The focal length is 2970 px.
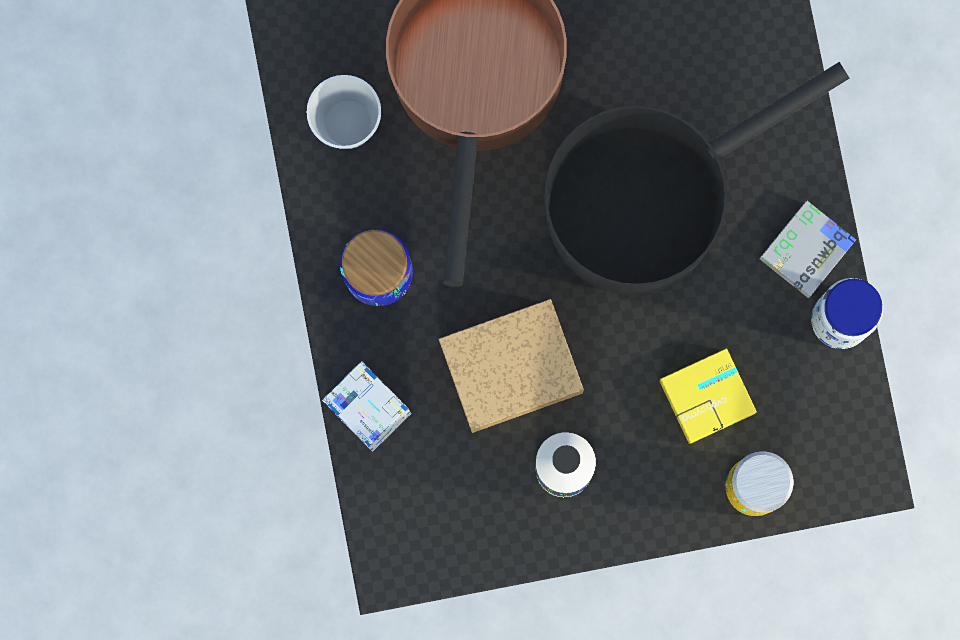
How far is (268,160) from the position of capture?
4288 millimetres

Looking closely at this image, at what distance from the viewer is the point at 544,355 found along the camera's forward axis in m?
3.301

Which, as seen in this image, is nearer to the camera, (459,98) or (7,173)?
(459,98)

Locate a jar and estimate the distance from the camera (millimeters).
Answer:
(376, 267), 3270 millimeters

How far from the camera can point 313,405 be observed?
425.1 cm

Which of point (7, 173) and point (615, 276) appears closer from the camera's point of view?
point (615, 276)

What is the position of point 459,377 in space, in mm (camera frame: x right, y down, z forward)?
(-23, 64, 3300)

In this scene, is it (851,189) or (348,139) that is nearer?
(348,139)

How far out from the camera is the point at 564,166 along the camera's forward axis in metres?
3.373

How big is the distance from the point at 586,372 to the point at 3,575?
1227 millimetres

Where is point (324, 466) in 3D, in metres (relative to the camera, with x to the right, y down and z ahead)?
(-0.222, 0.209, 4.242)

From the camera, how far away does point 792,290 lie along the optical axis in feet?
11.021

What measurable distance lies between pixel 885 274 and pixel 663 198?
3.171ft

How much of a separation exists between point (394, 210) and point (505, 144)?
0.147 m

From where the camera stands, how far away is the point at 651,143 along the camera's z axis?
3.374 meters

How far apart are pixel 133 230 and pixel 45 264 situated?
0.135m

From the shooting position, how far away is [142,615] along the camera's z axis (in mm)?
4225

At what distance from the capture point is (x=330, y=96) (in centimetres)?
335.5
